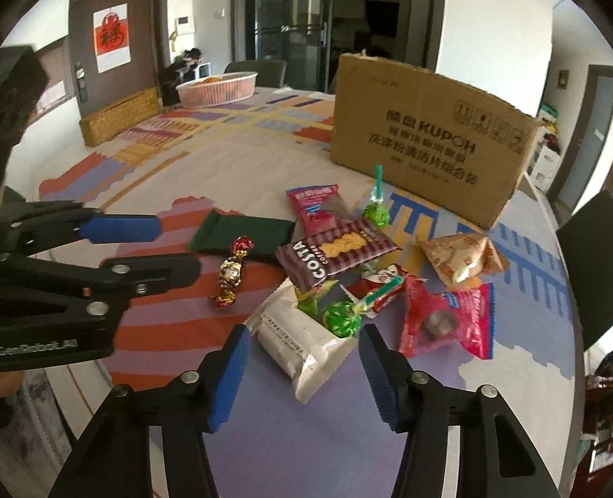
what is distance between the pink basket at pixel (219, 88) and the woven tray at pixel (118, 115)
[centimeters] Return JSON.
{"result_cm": 31.6}

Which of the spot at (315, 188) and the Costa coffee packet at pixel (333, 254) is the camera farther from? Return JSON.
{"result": "spot at (315, 188)"}

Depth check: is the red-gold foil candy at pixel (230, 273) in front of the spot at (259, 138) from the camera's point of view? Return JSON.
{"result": true}

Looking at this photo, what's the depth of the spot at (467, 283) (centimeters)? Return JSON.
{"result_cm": 19.3}

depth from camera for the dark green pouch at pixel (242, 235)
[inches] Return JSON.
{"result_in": 8.3}

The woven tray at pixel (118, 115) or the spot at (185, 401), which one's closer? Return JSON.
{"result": "spot at (185, 401)"}

